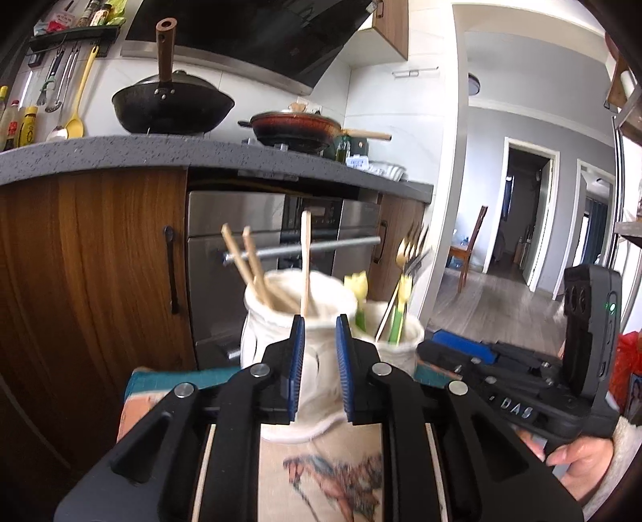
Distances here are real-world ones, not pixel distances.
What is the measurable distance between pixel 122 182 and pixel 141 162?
0.047 metres

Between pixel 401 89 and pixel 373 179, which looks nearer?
pixel 373 179

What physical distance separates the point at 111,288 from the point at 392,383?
403 mm

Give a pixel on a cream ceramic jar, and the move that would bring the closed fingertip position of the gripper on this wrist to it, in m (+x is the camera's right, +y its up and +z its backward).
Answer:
(322, 365), offset (0.004, -0.036, -0.031)

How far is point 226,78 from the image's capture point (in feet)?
2.458

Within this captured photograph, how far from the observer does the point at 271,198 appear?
18.31 inches

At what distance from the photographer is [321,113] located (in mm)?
1160

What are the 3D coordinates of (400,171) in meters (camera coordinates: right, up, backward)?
(0.376, 0.420, -1.029)

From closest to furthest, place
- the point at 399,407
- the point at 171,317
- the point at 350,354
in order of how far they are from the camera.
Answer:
1. the point at 399,407
2. the point at 350,354
3. the point at 171,317

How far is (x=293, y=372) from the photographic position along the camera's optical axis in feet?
0.259

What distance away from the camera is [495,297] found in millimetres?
2141

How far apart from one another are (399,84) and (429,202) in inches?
26.78

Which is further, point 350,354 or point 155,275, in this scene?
point 155,275

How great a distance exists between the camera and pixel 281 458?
178 millimetres

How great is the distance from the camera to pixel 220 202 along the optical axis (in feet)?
1.284

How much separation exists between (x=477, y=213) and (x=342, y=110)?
2.774 meters

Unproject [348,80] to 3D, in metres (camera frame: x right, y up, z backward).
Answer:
(0.192, 1.129, -1.213)

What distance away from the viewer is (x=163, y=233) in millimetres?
330
